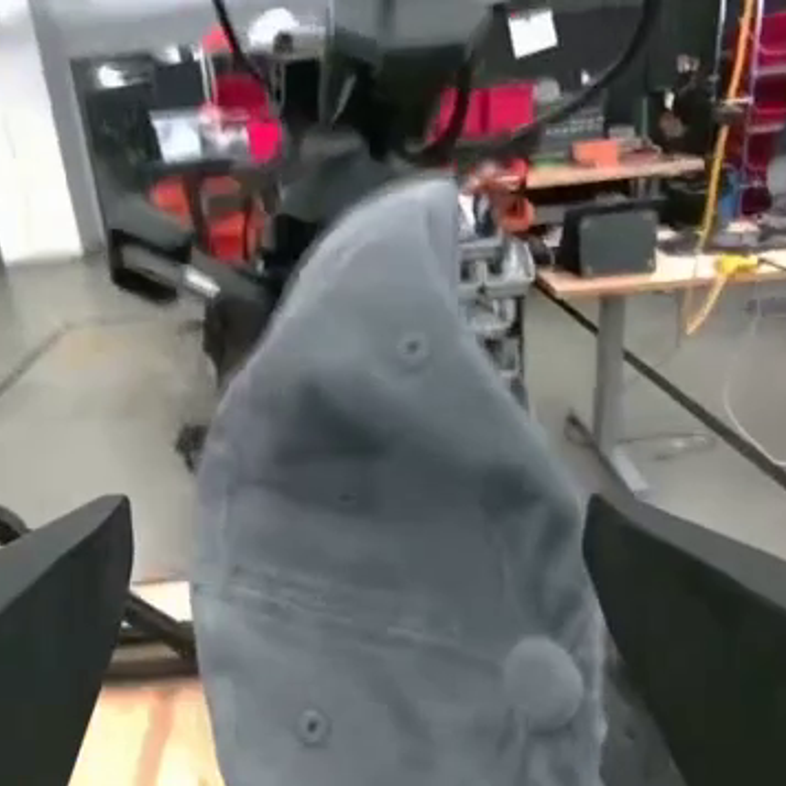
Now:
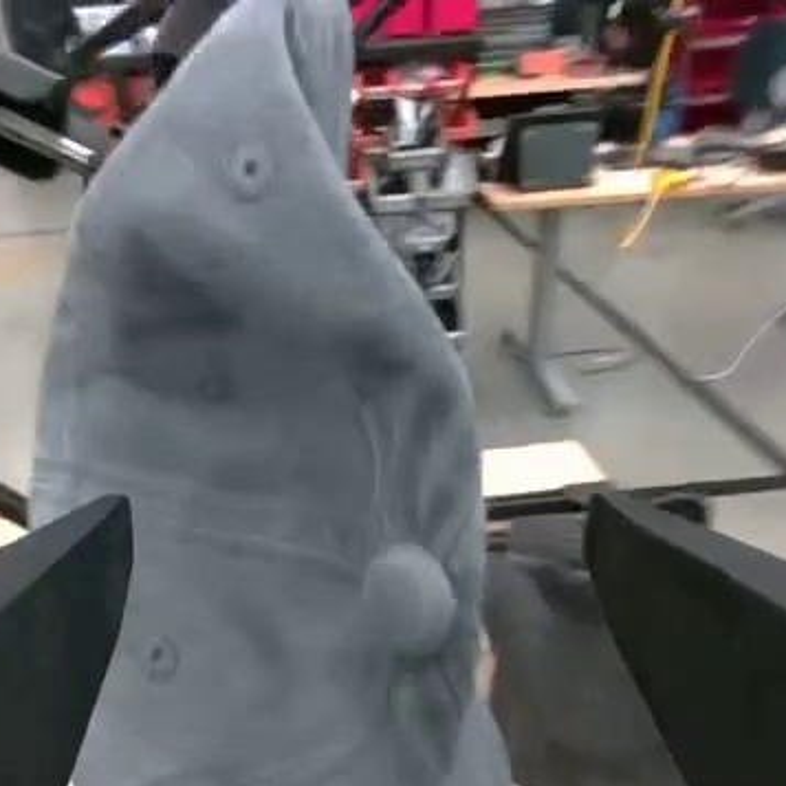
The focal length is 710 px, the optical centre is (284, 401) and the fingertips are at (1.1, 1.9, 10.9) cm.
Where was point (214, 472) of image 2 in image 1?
[351, 571]
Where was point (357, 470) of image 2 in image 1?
[486, 574]
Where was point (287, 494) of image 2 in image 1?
[419, 592]
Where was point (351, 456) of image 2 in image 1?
[480, 563]
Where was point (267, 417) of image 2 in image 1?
[403, 528]
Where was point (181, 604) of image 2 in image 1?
[329, 683]
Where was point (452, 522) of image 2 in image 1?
[576, 620]
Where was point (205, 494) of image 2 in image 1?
[345, 590]
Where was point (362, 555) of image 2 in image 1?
[492, 645]
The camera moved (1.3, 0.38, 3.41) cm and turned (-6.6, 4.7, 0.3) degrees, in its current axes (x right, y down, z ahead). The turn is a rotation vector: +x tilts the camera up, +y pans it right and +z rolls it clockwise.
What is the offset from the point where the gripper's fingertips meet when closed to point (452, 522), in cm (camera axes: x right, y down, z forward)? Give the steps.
In image 1: (576, 620)
Lens distortion: too large to triangulate
Depth ≈ 12.1 cm
Right of the camera = (x - centre x) × depth / focal length = (452 - 284) × 12.1 / 710 = 2.9 cm
Down from the camera = (y - centre y) × depth / focal length = (522 - 401) × 12.1 / 710 = 2.1 cm
From the fingertips = (right, down, depth) - fingertips = (2.9, 2.1, 12.1) - (1.1, 1.9, 10.9) = (1.8, 0.2, 1.2) cm
If I closed now, would that point be between the fingertips? maybe
